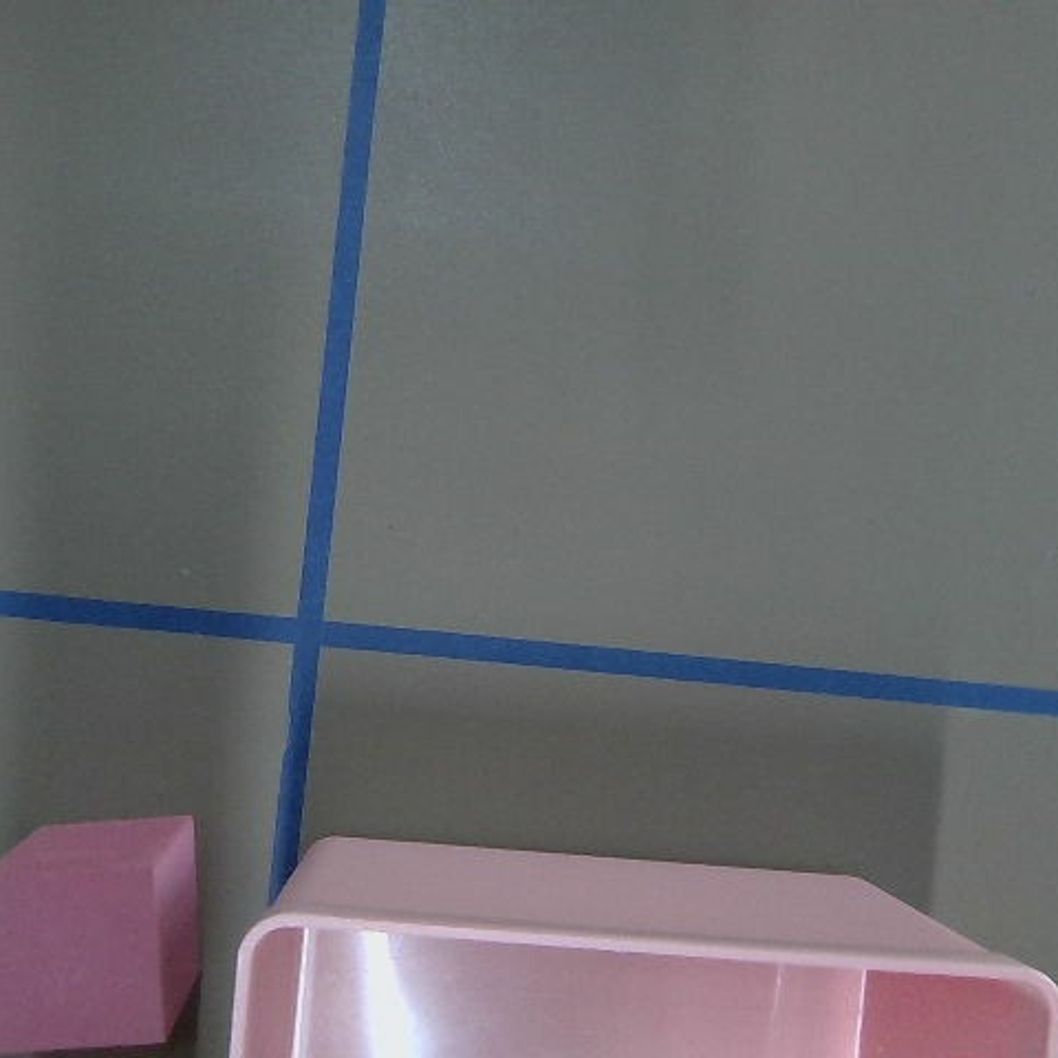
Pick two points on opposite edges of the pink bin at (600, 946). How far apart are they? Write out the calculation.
True size ≈ 23.2 cm
Edges: (241, 947), (984, 947)
Size in pixels = 984 - 241 = 743 px
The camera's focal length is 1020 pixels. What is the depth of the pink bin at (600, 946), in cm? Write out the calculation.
Distance from the camera = focal length × true size / size in pixels = 1020 × 23.2 / 743 = 31.8 cm
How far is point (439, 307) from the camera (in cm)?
39.8
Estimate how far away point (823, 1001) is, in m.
0.406
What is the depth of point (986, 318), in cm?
40.2
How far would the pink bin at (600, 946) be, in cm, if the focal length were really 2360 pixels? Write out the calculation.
Distance from the camera = focal length × true size / size in pixels = 2360 × 23.2 / 743 = 73.7 cm
